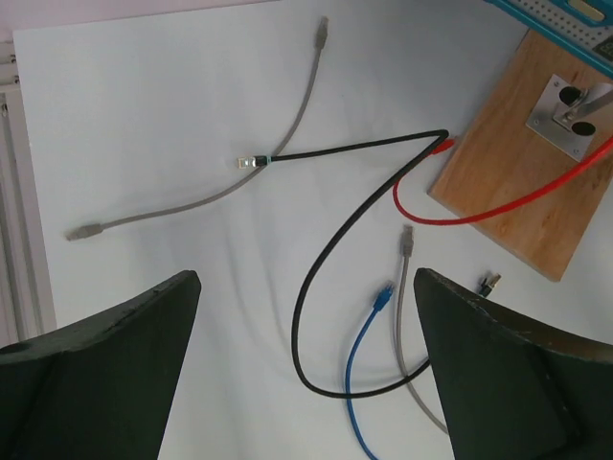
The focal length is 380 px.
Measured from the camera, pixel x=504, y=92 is 0.543 metres away.
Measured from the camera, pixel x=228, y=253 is 0.470 metres away.
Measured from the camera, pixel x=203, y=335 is 0.454 metres away.
